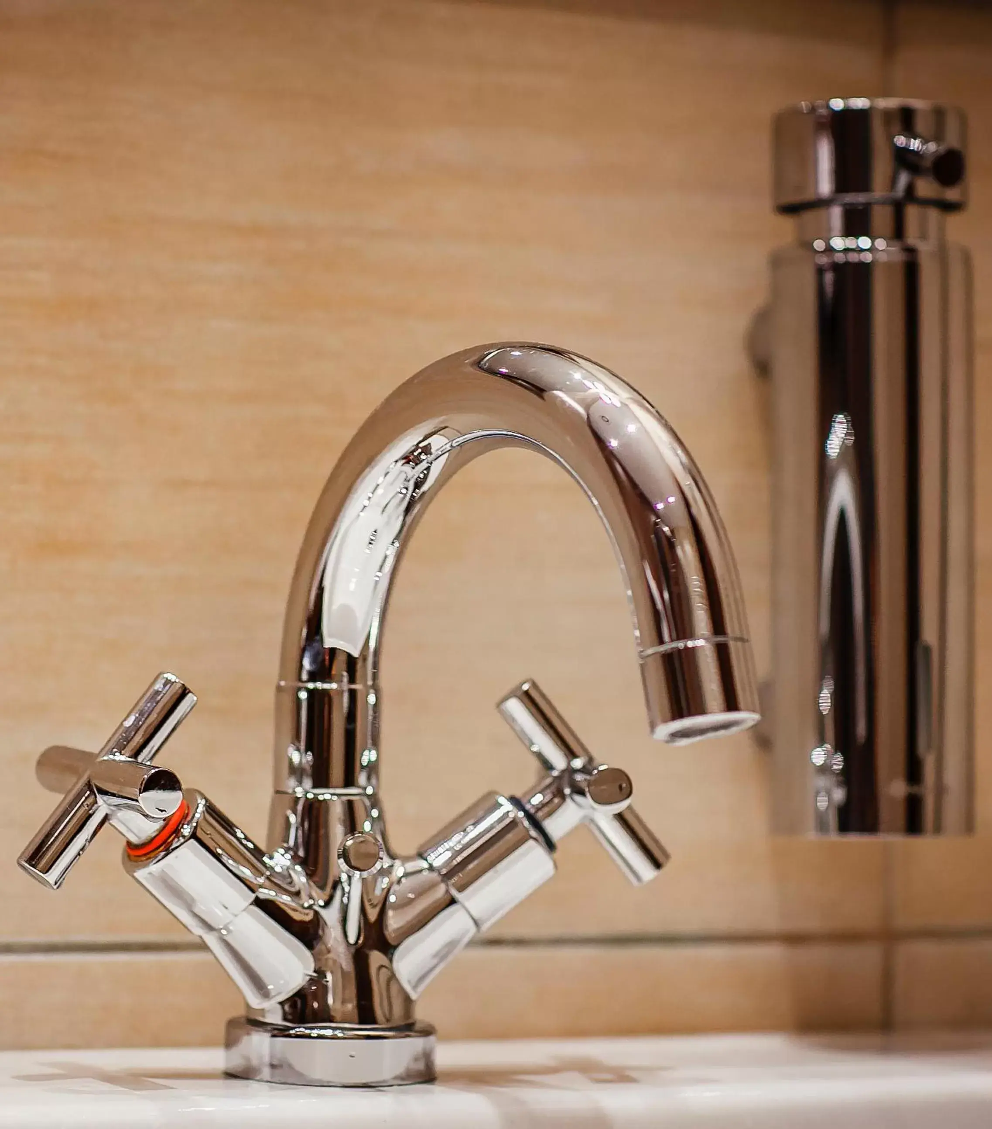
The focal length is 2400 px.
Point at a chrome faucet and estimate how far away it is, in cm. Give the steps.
Position in the image: (330, 830)
Endpoints: (228, 1067), (651, 407)
Apparent size = sqrt((651 - 228)^2 + (1067 - 407)^2) = 784 px
Actual size ≈ 18.9 cm
Distance = focal length * actual size / apparent size = 2400 * 18.9 / 784 = 57.9 cm
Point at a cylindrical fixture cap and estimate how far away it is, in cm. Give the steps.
Position in the image: (868, 153)
Endpoints: (773, 155), (963, 153)
Apparent size = sqrt((963 - 773)^2 + (155 - 153)^2) = 190 px
Actual size ≈ 5.3 cm
Distance = focal length * actual size / apparent size = 2400 * 5.3 / 190 = 66.9 cm
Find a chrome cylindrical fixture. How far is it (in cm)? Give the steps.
Position in the image: (871, 471)
Endpoints: (866, 98), (871, 832)
Apparent size = sqrt((871 - 866)^2 + (832 - 98)^2) = 734 px
Actual size ≈ 20.4 cm
Distance = focal length * actual size / apparent size = 2400 * 20.4 / 734 = 66.7 cm
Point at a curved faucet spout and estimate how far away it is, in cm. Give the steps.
Position in the image: (403, 488)
Endpoints: (285, 632), (706, 488)
Apparent size = sqrt((706 - 285)^2 + (632 - 488)^2) = 445 px
Actual size ≈ 10.4 cm
Distance = focal length * actual size / apparent size = 2400 * 10.4 / 445 = 56.1 cm
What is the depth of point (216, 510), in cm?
65.8
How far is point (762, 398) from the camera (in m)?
0.707
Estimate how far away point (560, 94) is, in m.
0.698
